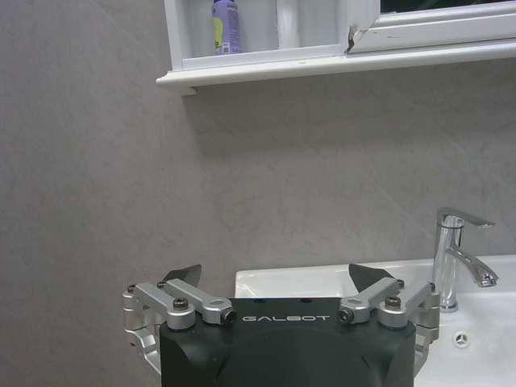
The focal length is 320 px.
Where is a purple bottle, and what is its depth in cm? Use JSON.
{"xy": [226, 31], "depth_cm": 53.0}
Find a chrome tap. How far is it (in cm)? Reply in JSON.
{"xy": [452, 219], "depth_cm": 54.1}
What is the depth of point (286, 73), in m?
0.492
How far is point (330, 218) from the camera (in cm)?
65.0
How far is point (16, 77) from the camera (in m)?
0.630
